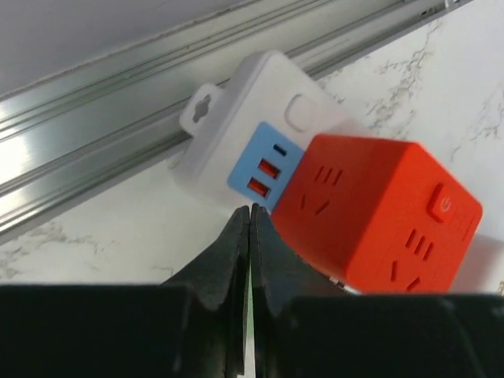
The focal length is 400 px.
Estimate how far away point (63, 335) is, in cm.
3.1
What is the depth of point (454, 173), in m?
0.291
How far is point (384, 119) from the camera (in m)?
0.252
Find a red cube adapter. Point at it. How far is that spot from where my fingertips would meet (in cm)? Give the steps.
Where the fingertips would meet: pixel (248, 209), depth ≈ 14.9 cm
Red cube adapter: pixel (369, 209), depth ≈ 14.3 cm
Forward = object depth − fingertip depth = 14.3 − 14.9 = -0.6 cm
Right of the fingertips ≈ 4.4 cm
Down from the fingertips ≈ -0.1 cm
Total distance = √(forward² + right² + down²) = √((-0.6)² + 4.4² + (-0.1)²) = 4.4 cm
